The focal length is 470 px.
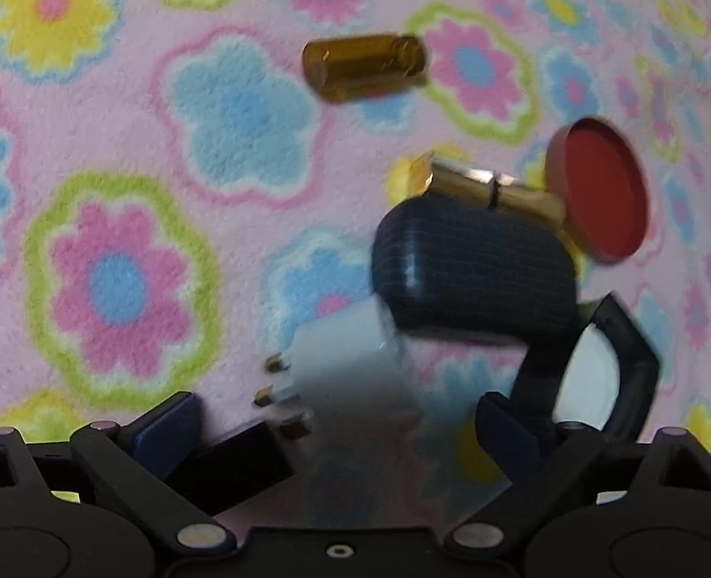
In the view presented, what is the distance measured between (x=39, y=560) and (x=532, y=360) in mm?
181

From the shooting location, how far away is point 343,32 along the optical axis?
179 mm

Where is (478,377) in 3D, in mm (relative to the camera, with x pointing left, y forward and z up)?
(-49, 181, -35)

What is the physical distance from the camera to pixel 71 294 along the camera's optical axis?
0.131 metres

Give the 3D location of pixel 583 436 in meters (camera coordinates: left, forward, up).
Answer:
(-0.050, 0.090, -0.032)

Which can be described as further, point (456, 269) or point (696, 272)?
point (696, 272)

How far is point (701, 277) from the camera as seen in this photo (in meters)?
0.258

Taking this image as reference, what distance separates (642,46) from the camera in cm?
26.5

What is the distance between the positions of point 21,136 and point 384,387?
0.478ft

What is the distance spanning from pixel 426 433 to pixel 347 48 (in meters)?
0.149

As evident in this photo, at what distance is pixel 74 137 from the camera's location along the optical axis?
0.435 feet

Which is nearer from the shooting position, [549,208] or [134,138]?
[134,138]

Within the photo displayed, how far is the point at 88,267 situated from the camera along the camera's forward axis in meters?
0.134

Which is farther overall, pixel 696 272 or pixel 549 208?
pixel 696 272

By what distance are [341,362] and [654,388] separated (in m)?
0.157

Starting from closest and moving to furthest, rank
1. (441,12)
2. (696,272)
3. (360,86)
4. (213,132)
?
(213,132) < (360,86) < (441,12) < (696,272)

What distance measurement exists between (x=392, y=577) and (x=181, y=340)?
0.367ft

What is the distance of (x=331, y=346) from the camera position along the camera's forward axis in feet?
0.423

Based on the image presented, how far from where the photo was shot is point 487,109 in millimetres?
200

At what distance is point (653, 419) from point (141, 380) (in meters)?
0.253

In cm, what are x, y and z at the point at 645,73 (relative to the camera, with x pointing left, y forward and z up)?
(-20.2, 25.4, 14.8)

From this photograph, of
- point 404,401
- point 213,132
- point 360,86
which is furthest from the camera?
point 360,86

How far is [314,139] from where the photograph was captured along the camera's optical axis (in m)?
0.168
